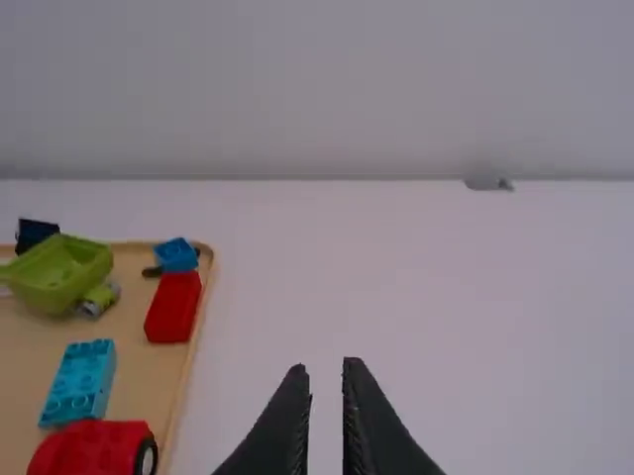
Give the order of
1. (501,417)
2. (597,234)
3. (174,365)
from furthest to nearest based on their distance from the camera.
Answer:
1. (597,234)
2. (174,365)
3. (501,417)

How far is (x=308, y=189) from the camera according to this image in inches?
21.02

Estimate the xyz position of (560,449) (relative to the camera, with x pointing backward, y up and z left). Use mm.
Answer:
(-251, -137, -154)

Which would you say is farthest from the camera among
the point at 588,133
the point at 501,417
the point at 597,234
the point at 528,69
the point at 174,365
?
the point at 588,133

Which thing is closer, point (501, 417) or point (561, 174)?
point (501, 417)

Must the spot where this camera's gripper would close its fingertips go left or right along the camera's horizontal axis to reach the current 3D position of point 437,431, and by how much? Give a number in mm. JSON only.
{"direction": "right", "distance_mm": 75}

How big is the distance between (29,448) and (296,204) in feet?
1.14

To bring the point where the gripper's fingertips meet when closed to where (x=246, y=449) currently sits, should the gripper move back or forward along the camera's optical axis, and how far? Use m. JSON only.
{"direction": "back", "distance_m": 0.038}

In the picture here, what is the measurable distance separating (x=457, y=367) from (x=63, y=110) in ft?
1.86

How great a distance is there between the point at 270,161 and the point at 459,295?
332mm

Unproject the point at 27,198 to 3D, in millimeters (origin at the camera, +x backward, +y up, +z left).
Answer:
(-501, 56, 390)

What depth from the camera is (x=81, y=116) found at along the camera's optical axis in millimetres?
514

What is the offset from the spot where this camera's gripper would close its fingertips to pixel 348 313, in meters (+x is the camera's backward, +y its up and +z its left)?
(-0.252, -0.030, -0.020)

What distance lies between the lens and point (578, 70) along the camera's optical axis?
0.51 m

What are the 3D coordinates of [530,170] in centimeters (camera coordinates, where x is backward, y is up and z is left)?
(-59.2, 10.9, -31.6)

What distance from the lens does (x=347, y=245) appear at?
0.43 m

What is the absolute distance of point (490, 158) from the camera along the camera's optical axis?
0.58 metres

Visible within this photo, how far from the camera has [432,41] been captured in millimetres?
482

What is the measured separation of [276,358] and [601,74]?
559 mm

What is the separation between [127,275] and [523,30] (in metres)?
0.54

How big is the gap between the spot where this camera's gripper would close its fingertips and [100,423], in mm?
205

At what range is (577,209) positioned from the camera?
501 mm

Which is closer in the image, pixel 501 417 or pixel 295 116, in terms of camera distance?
pixel 501 417

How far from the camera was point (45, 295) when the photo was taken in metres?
0.30

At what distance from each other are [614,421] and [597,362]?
0.05 metres

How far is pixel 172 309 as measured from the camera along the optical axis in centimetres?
32.0

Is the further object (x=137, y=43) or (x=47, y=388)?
(x=137, y=43)
